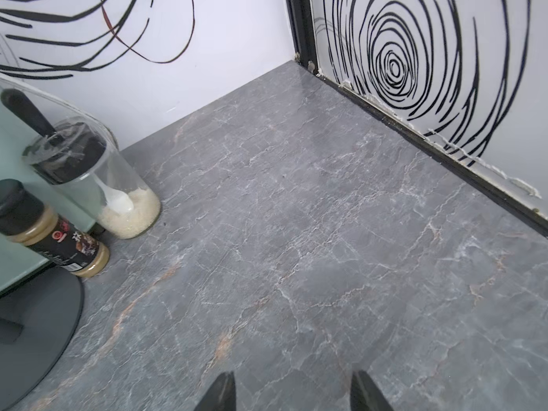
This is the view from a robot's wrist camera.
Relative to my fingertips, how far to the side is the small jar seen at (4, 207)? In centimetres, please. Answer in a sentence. It's 23.1 cm to the left.
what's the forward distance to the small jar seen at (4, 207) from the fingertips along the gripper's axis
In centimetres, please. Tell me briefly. Approx. 13.1 cm.
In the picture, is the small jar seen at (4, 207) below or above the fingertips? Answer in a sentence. In the picture, the small jar seen at (4, 207) is above the fingertips.
